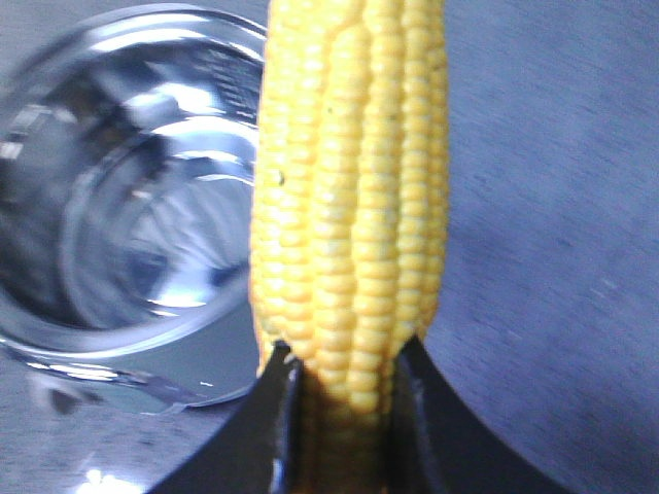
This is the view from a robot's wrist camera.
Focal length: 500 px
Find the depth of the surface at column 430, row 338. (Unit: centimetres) 35.6
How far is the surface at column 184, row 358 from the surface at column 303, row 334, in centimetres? 17.0
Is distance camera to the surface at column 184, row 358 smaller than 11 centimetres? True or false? false
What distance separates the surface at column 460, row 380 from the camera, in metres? 0.341
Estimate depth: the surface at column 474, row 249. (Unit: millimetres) 382
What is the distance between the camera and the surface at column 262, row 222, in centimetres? 10.8
